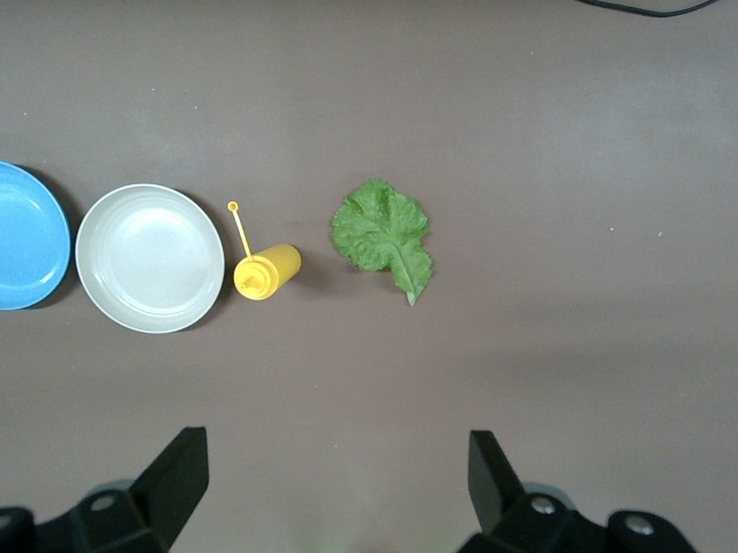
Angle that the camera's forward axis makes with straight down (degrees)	10 deg
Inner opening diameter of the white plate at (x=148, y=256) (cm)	18.4 centimeters
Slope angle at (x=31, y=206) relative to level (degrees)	5 deg
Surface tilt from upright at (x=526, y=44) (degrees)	90 deg
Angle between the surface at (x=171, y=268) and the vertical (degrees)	88 deg
